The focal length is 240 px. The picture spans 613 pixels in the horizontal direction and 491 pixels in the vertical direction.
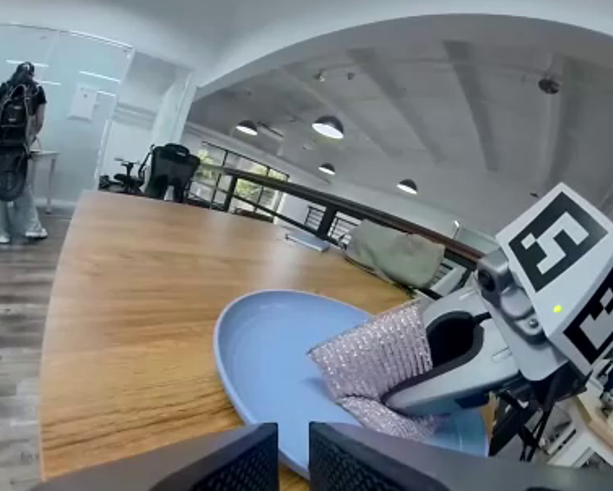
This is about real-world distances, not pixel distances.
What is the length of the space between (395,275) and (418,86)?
4.655m

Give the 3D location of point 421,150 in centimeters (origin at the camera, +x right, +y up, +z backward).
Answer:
(292.3, 252.9, -604.1)

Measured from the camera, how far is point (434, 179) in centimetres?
617.0

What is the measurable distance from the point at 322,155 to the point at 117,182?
5.125m

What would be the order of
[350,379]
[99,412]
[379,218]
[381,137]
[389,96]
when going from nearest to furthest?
1. [99,412]
2. [350,379]
3. [379,218]
4. [389,96]
5. [381,137]

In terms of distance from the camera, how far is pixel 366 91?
183.17 inches

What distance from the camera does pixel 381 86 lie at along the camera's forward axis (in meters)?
4.272

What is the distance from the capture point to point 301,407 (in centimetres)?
14.8

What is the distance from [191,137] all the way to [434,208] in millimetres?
6581

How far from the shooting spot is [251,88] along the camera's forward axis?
223.48 inches

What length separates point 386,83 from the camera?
13.840 feet

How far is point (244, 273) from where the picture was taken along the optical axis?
399 mm

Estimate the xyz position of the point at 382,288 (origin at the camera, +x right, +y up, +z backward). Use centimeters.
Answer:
(22.4, -12.1, -69.1)

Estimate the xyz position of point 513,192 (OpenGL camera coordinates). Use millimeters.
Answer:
(4863, 1487, -4988)

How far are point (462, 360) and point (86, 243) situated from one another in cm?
46.1

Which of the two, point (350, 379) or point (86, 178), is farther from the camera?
point (86, 178)

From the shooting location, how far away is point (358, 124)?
578.6cm

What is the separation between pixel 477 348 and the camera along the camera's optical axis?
139 mm

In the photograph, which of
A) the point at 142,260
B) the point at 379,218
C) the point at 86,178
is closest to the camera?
the point at 142,260

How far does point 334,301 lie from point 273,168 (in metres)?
7.019

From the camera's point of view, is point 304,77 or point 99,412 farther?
point 304,77

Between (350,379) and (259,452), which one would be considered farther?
(350,379)

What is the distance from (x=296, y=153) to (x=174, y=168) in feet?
16.077
